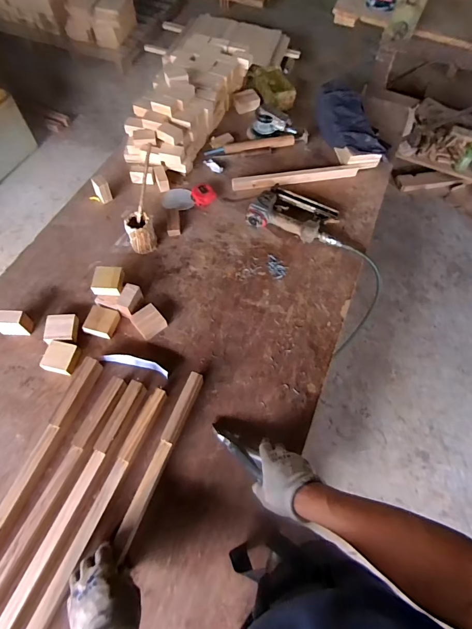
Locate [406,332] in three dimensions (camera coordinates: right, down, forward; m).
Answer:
(0.821, 0.086, 1.665)

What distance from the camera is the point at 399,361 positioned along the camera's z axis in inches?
62.40

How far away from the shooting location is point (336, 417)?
4.810 ft

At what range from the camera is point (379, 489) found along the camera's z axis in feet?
4.39

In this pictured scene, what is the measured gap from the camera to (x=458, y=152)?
1885mm

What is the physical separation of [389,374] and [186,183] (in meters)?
1.19

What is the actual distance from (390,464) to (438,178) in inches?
65.55

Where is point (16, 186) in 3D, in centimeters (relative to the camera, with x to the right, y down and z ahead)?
(-129.0, -75.4, 202.8)

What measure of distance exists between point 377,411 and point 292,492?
107.9cm

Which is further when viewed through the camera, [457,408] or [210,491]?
[457,408]

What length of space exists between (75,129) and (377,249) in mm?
2082

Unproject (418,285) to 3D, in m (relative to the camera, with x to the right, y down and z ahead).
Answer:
(0.932, -0.146, 1.756)

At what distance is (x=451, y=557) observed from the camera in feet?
1.19

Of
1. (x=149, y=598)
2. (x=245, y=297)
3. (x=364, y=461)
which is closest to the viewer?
(x=149, y=598)

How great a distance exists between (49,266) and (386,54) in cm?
168.2

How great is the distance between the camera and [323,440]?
142.4cm

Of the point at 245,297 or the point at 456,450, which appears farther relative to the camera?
the point at 456,450

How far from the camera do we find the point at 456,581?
0.35 m

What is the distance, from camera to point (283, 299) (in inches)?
34.23

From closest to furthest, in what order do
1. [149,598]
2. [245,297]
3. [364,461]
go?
[149,598]
[245,297]
[364,461]

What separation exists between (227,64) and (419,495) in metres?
1.70

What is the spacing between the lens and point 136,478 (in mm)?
667

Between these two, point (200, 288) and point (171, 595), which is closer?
point (171, 595)
